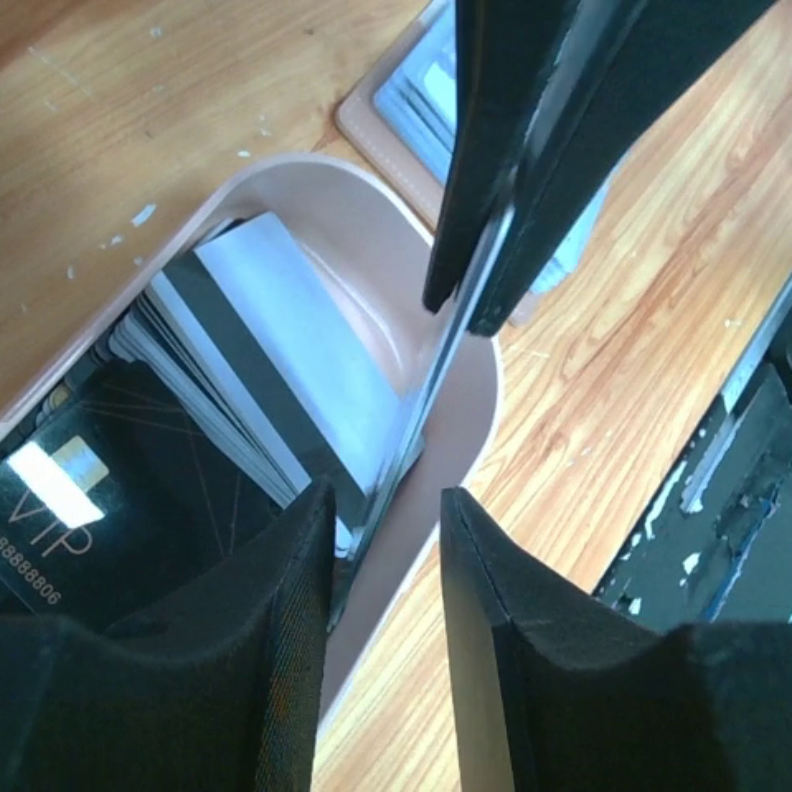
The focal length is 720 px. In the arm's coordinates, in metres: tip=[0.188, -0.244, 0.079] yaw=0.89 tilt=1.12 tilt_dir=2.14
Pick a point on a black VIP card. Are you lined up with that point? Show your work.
Black VIP card: at (119, 504)
Spot straight below the gripper: (253, 495)
Gap right in the image ~ -0.044 m
Gap up in the image ~ -0.004 m
Image right, in the arm's axes = (cos(yaw), sin(yaw)) = (cos(0.89), sin(0.89)) = (0.629, 0.777)
Image up, in the arm's axes = (-sin(yaw), cos(yaw)) = (-0.777, 0.629)
Move = gap right * image right + gap up * image up = -0.044 * (0.629, 0.777) + (-0.004) * (-0.777, 0.629) = (-0.025, -0.037) m
New position = tip + move = (0.188, -0.244) + (-0.025, -0.037) = (0.163, -0.281) m
Length of the move = sqrt((-0.025)**2 + (-0.037)**2) = 0.045 m
Lined up (within 0.02 m)? 0.045 >= 0.02, so no
